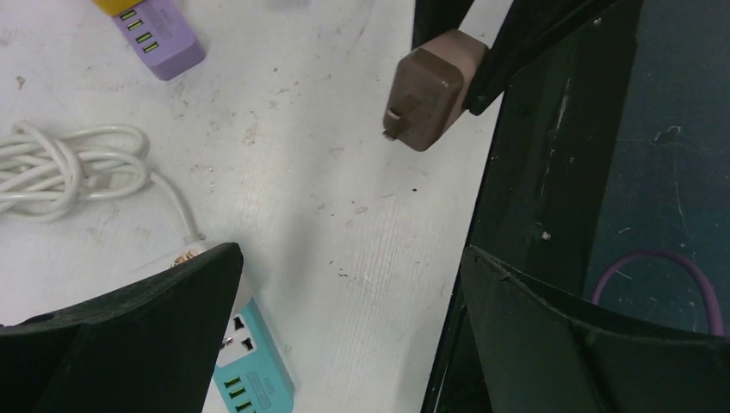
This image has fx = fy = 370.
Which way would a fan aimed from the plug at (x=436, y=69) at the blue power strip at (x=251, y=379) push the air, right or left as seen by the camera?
left
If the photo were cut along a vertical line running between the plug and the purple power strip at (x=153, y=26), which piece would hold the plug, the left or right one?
right
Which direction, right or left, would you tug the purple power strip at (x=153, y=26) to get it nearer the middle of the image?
right
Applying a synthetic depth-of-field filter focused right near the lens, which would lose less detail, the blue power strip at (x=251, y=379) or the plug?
the plug
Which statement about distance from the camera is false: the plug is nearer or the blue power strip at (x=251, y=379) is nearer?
the blue power strip is nearer
